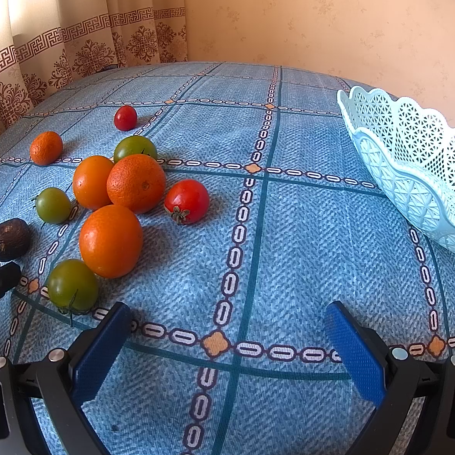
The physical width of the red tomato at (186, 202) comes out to 2.6 centimeters.
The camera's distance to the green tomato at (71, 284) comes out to 9.9 centimeters.
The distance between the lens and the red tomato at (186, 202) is 13.2 centimeters.
